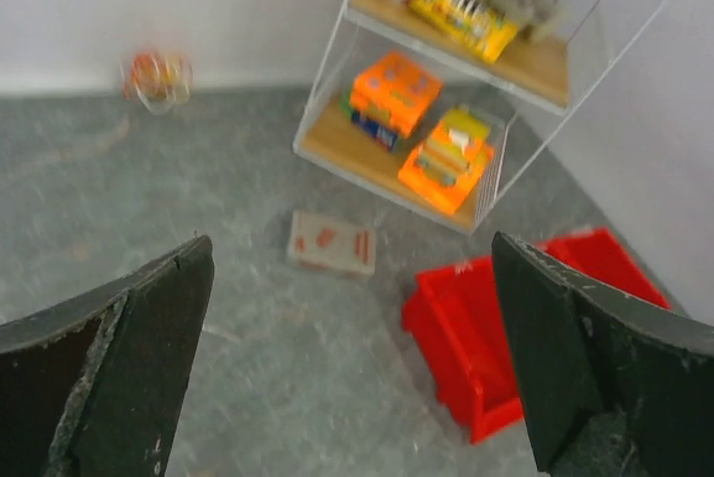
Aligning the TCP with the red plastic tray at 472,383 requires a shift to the right.
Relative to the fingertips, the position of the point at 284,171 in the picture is higher.
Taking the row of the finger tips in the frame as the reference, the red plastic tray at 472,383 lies below it.
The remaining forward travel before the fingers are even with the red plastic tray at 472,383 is 7.8 centimeters.
